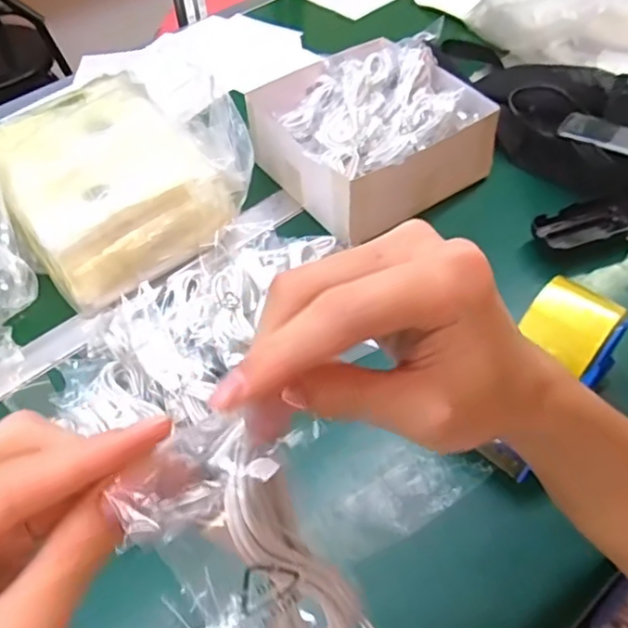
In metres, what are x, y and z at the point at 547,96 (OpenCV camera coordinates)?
(0.285, -0.266, 0.745)

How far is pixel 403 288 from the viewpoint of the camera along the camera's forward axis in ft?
0.59

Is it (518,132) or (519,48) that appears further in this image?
(519,48)

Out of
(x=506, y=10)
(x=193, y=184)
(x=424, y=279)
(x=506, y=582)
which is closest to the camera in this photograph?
(x=424, y=279)

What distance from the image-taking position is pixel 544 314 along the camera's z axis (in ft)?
1.51

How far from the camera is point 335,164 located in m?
0.60

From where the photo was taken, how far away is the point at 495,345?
204 millimetres

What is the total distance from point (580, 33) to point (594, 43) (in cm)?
2.2

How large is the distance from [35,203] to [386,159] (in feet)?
1.14

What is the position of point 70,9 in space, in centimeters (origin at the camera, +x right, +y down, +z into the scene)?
(-49.5, -62.0, 119.9)

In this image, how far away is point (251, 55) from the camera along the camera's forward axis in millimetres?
896

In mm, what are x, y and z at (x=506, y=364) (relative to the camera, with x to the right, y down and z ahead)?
(65, 17, 210)

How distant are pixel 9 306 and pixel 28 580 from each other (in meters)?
0.43

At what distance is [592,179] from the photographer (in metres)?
0.64

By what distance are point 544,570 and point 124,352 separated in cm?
36.1

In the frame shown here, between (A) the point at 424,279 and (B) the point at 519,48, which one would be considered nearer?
(A) the point at 424,279

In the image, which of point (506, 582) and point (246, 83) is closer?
point (506, 582)

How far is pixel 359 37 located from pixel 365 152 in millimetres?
443

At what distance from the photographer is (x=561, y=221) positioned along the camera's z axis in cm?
65.0

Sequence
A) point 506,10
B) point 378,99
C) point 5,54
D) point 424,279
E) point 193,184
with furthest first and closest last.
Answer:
point 5,54 > point 506,10 > point 378,99 > point 193,184 > point 424,279

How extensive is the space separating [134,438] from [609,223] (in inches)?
24.29

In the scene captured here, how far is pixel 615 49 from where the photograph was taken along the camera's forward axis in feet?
2.64

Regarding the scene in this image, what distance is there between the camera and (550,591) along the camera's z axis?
0.43 m
